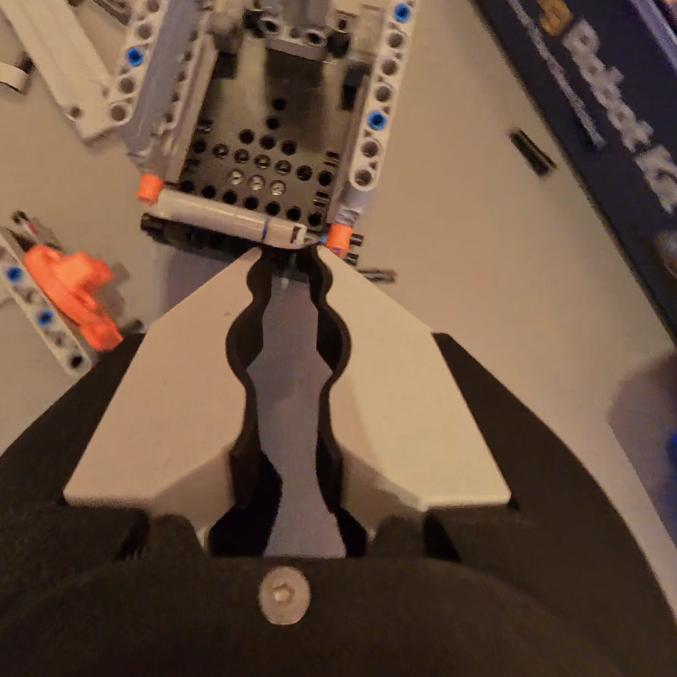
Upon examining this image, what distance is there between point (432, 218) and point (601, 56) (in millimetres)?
79

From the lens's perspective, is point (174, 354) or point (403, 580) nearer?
point (403, 580)

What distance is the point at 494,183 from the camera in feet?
0.64

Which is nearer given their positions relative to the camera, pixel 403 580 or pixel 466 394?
pixel 403 580

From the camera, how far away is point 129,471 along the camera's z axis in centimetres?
6.6

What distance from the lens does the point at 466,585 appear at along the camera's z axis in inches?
2.20

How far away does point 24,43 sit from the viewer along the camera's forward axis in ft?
0.51

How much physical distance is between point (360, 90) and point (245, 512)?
15.8cm

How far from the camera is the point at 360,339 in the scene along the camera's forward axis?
0.10 metres

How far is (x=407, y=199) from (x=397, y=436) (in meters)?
0.14

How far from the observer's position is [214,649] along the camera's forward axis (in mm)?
48

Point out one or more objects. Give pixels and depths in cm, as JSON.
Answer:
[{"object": "dark blue box", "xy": [618, 60], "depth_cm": 15.4}]

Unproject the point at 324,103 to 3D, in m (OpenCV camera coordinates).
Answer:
(-0.005, -0.076, 0.135)

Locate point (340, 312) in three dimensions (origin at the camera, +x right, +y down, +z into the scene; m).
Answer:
(0.000, -0.006, 0.101)

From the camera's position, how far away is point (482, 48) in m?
0.19

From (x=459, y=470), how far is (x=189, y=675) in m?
0.04

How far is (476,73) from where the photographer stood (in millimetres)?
194
